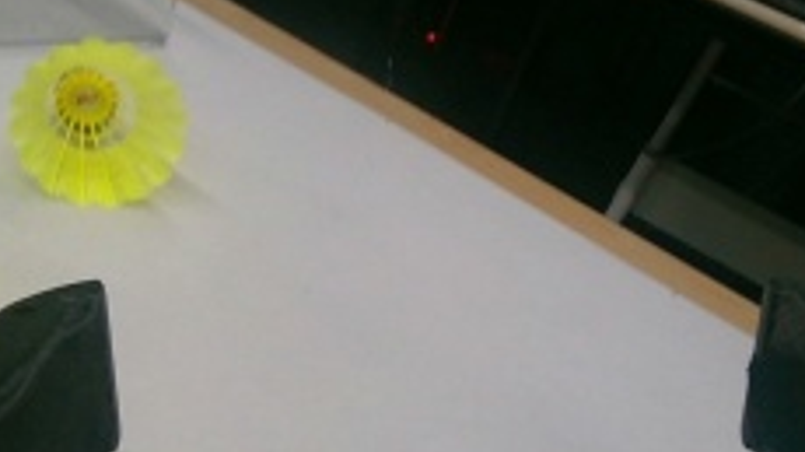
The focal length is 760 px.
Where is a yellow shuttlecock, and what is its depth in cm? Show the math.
Pixel: (99, 124)
Endpoints: (12, 122), (183, 122)
Apparent size = 183 - 12 = 171 px
Actual size ≈ 6.4 cm
Distance = focal length · actual size / apparent size = 760 · 6.4 / 171 = 28.4 cm
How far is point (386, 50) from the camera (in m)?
1.90
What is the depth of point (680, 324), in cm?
39.1
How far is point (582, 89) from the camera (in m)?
1.63
